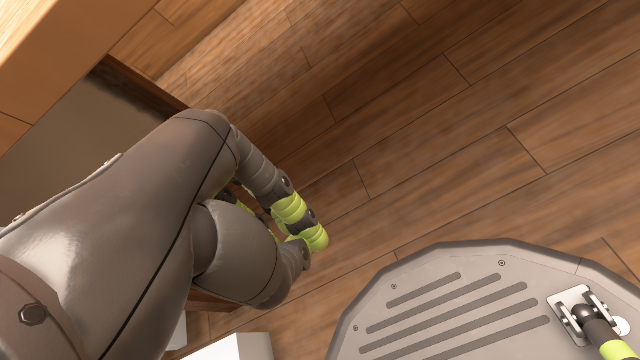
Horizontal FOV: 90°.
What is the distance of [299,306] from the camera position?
0.865 metres

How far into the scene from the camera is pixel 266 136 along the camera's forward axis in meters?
1.189

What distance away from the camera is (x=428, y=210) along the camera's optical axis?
0.783 metres

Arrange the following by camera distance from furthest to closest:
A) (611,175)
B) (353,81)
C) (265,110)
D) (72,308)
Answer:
(265,110), (353,81), (611,175), (72,308)

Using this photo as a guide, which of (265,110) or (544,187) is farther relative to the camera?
(265,110)

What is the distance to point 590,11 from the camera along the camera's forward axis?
75.9cm

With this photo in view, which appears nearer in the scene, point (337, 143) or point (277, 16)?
point (337, 143)

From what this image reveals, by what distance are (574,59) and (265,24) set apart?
3.936ft

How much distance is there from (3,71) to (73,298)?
25.9 cm

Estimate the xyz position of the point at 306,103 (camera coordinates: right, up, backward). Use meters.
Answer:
(-0.048, 0.272, -1.144)

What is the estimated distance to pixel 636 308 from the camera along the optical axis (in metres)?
0.368

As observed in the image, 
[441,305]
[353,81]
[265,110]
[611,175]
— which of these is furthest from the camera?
[265,110]

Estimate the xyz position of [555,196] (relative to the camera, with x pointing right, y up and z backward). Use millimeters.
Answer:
(483, -34, -660)

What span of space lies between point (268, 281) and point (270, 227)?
36.25 inches

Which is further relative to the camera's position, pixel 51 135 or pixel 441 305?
pixel 51 135

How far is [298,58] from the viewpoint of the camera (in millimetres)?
1262

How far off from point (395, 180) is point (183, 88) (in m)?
1.300

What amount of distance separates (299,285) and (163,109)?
0.812 m

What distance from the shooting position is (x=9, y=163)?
0.695 metres

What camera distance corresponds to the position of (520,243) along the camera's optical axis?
1.483 feet

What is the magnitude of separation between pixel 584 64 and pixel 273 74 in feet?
3.254

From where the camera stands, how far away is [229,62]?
4.988 feet

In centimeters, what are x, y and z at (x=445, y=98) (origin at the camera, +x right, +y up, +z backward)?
(33.9, 22.0, -87.0)
